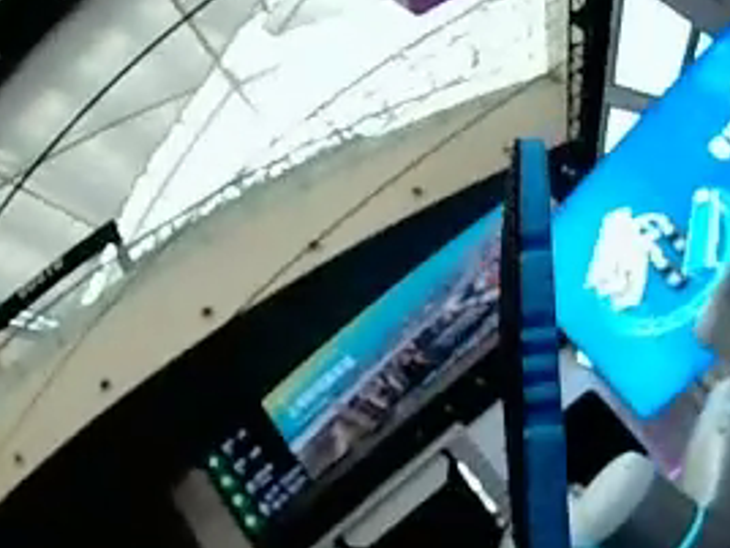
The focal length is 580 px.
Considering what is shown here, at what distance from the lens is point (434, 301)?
6.831 m

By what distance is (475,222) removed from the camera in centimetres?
691.9

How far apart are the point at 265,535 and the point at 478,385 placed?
3255 mm

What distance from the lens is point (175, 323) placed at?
19.676 ft

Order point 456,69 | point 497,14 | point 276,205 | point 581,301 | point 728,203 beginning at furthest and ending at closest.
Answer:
point 276,205 → point 456,69 → point 497,14 → point 581,301 → point 728,203

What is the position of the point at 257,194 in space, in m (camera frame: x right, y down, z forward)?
(-1.124, -0.821, 5.821)

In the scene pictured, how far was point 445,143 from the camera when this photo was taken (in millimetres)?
6201

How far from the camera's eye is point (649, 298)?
1.464m

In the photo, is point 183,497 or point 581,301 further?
point 183,497

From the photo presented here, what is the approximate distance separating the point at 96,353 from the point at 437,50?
175.80 inches

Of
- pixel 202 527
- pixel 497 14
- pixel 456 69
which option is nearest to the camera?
pixel 497 14

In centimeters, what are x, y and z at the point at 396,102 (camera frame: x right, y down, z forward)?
(21.7, -169.7, 558.1)

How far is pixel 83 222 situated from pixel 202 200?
1.202m

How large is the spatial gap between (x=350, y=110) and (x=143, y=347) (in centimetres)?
316.7

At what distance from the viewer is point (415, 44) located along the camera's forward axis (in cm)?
509.8

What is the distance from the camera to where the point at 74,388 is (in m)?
5.685

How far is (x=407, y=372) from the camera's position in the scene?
671.0 cm

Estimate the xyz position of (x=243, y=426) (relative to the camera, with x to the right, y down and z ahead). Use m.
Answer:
(-1.573, 1.782, 6.950)

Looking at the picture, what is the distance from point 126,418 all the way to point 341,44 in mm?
4677

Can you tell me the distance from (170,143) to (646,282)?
4.470 m

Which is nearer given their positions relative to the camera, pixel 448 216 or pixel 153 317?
pixel 153 317

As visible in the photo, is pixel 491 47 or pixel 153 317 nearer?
pixel 491 47

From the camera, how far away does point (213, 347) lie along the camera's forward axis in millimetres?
6647
